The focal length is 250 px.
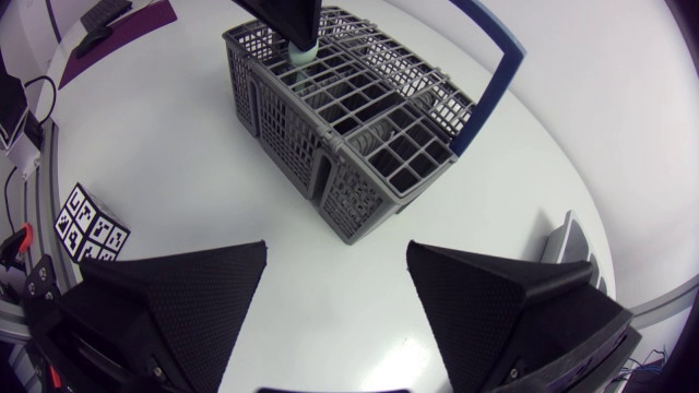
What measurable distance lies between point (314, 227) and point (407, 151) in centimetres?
12.6

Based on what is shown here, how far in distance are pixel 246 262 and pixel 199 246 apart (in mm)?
163

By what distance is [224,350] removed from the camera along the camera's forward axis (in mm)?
59

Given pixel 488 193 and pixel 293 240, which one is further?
pixel 488 193

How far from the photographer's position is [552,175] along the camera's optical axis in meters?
0.382

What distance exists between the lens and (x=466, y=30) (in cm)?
49.5

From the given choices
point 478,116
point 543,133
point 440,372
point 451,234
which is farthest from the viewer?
point 543,133

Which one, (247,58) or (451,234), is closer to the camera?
(247,58)

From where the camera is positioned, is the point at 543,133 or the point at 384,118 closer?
the point at 384,118

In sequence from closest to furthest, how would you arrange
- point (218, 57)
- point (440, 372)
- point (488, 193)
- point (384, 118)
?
point (384, 118)
point (440, 372)
point (488, 193)
point (218, 57)

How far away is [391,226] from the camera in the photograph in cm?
25.8

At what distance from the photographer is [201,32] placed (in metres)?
0.368

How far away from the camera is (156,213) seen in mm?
210

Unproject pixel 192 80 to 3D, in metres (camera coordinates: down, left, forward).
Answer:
(-0.156, 0.220, 0.303)

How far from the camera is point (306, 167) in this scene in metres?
0.207

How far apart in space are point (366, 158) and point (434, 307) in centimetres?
8.9

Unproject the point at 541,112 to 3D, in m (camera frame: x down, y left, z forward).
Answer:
(-0.185, -0.523, 0.467)

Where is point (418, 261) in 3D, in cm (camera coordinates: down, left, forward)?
(3.1, -3.1, 9.2)

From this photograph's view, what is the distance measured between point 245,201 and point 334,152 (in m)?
0.135

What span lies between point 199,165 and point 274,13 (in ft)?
0.648

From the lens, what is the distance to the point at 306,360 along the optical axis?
17.9 centimetres

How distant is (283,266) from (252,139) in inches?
5.88

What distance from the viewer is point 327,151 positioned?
0.163 m
